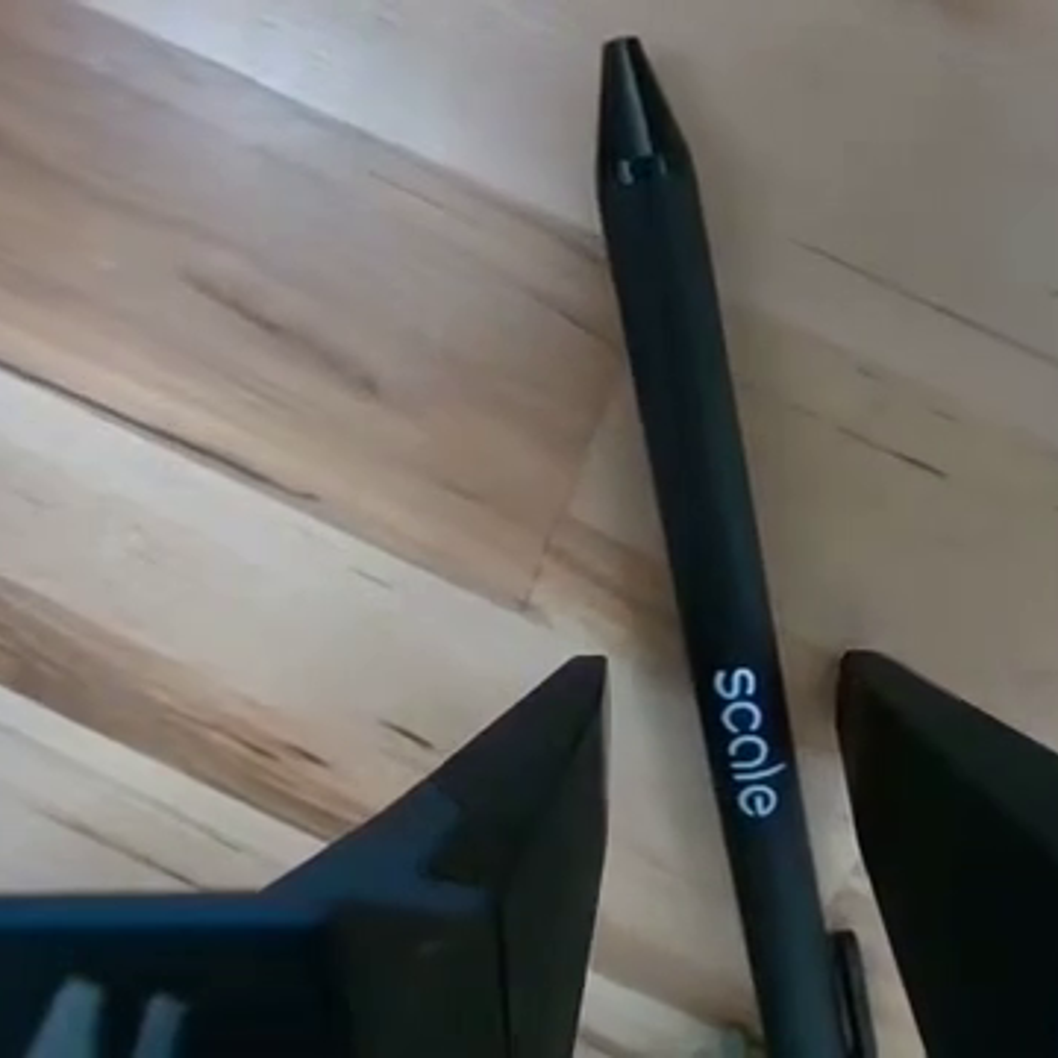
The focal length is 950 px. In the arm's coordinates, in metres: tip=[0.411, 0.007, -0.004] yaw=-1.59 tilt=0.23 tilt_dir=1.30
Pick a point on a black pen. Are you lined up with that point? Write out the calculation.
Black pen: pixel (706, 574)
Going straight down, the gripper lands at: (741, 689)
Error right in the image: about -0.003 m
Error up in the image: about 0.016 m
Image right, in the arm's axes = (cos(yaw), sin(yaw)) = (cos(-1.59), sin(-1.59)) = (-0.019, -1.000)
Image up, in the arm's axes = (-sin(yaw), cos(yaw)) = (1.000, -0.019)
Move = error right * image right + error up * image up = -0.003 * (-0.019, -1.000) + 0.016 * (1.000, -0.019) = (0.016, 0.003) m
Target = tip + move = (0.411, 0.007) + (0.016, 0.003) = (0.427, 0.010) m
Length of the move = sqrt(0.016^2 + 0.003^2) = 0.016 m
Lined up (within 0.02 m)? 0.016 < 0.02, so yes
